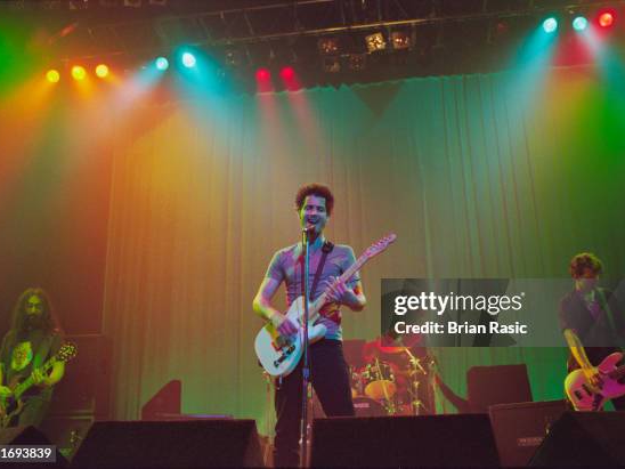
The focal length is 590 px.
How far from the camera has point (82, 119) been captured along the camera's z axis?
8.75 m

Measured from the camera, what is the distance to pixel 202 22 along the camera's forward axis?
723 centimetres

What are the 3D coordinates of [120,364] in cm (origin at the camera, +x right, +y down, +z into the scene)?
(-260, 176, 801)

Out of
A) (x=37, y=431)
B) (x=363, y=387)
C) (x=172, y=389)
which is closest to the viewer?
(x=37, y=431)

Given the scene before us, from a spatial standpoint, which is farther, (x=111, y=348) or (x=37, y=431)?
(x=111, y=348)

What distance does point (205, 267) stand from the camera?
816 cm

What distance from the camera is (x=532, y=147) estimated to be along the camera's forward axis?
26.2 ft

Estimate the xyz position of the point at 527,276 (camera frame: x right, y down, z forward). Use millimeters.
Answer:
(2767, 543, 7575)

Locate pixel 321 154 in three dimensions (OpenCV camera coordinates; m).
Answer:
(0.12, -1.13, 8.37)

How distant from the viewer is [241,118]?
863 cm

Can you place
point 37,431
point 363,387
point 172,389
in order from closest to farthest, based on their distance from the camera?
point 37,431
point 363,387
point 172,389

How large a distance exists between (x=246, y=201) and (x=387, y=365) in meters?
3.18

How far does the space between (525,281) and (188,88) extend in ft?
17.8

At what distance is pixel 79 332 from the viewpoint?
26.8ft

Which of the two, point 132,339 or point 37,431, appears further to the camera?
point 132,339

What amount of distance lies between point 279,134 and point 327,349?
5351 millimetres

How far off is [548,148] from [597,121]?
2.39 feet

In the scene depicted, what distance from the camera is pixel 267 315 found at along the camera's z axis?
12.4 ft

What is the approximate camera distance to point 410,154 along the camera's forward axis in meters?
8.17

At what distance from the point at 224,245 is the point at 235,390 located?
1960 mm

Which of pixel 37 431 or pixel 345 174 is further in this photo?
pixel 345 174

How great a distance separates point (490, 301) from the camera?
7.52 m

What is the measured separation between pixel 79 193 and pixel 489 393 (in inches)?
244
